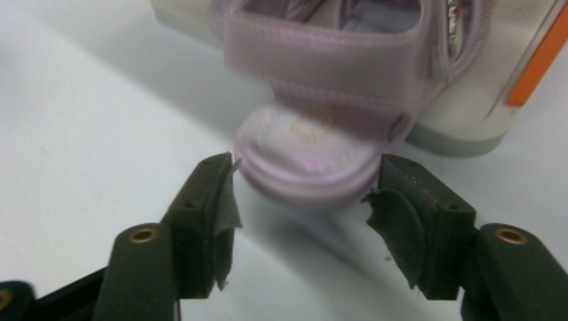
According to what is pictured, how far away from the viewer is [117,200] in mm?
144

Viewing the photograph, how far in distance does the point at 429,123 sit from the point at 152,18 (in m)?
0.20

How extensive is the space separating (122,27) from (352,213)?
208mm

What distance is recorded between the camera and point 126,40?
0.702 ft

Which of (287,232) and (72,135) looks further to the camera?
(72,135)

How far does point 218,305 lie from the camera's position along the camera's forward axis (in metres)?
0.12

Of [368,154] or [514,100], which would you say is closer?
[368,154]

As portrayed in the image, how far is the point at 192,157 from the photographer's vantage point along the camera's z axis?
15.4cm

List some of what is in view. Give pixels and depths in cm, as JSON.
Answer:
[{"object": "pink sandal", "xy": [311, 156], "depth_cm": 9.8}]

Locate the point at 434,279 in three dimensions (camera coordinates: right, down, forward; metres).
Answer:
(0.033, 0.026, 0.071)

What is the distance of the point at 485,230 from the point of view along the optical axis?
6.5cm

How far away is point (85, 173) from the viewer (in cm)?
15.4

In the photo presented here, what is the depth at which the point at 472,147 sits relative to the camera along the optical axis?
0.452 feet

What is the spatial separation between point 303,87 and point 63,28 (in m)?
0.23

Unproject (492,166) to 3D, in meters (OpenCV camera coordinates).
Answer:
(0.090, 0.002, 0.139)

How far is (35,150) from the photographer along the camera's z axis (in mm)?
165

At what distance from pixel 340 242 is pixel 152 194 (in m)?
0.09

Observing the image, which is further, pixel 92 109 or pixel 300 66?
pixel 92 109
